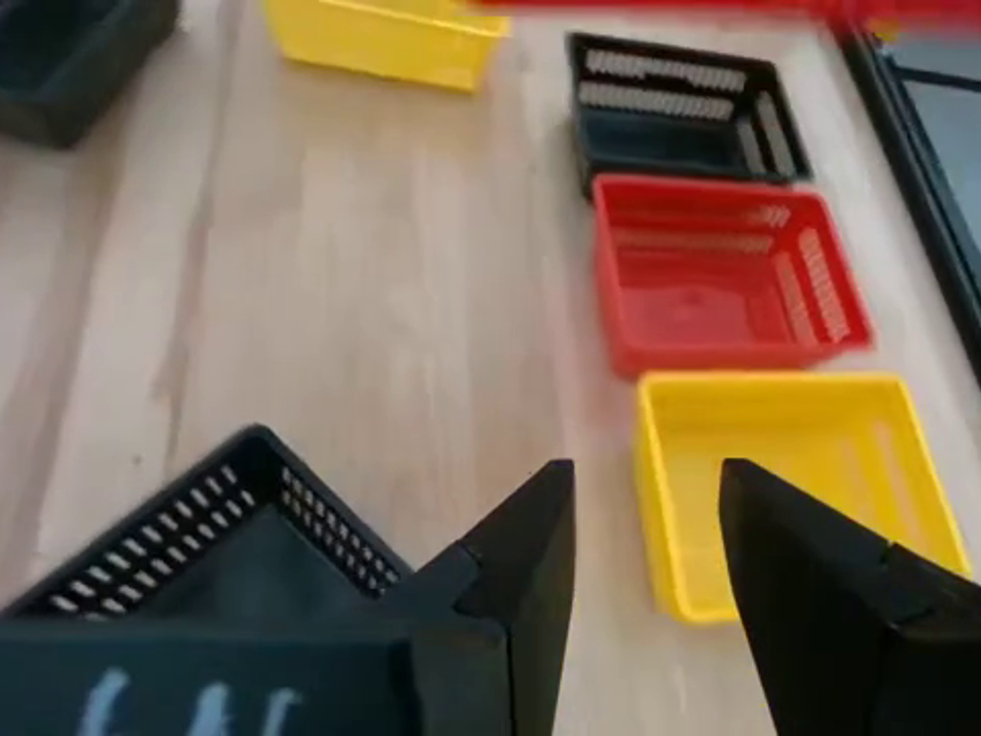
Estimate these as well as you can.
Input: What distance lies between the red basket seen at <722, 266> and the tips of the gripper? Round it.
Output: 34 centimetres
Input: Relative to my fingertips, how far to the side is the black basket seen at <683, 103>? Round it.
Output: right by 6 centimetres
Input: What is the remaining forward travel for the fingers to reach the black basket seen at <683, 103>? Round it.
Output: 42 centimetres
Input: How much do I need to move up or down, in my own frame, to center the gripper on the black basket seen at <683, 103>? Round it.
Output: up by 7 centimetres
